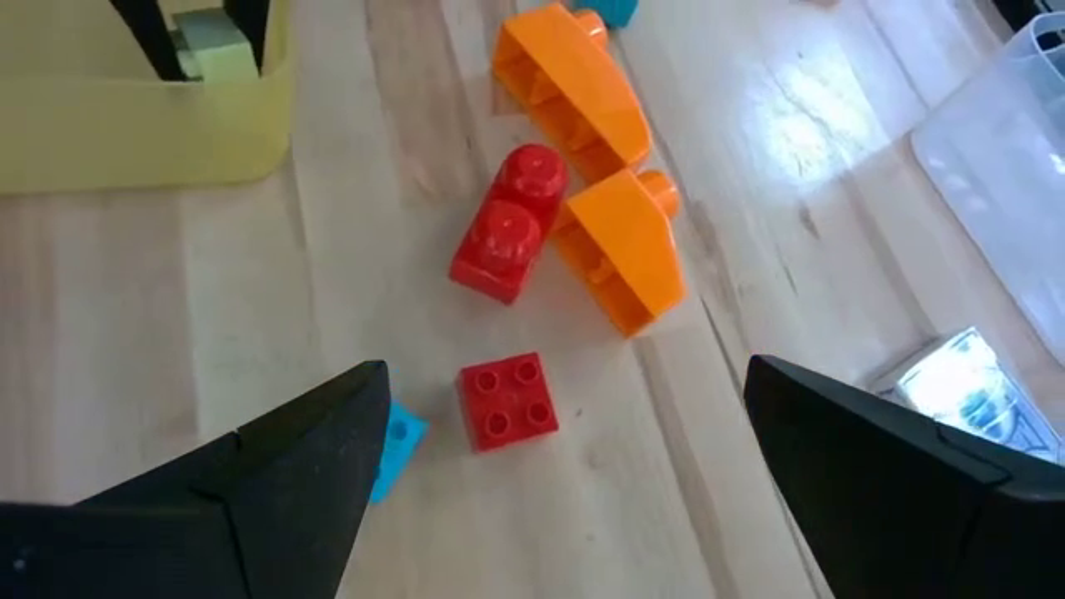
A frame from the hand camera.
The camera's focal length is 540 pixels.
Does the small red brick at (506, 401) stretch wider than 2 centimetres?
Yes
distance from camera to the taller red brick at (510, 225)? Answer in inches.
8.4 inches
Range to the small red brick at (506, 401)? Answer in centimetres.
20.5 centimetres
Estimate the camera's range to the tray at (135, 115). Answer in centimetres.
18.1 centimetres
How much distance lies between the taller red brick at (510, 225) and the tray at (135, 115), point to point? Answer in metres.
0.133 metres
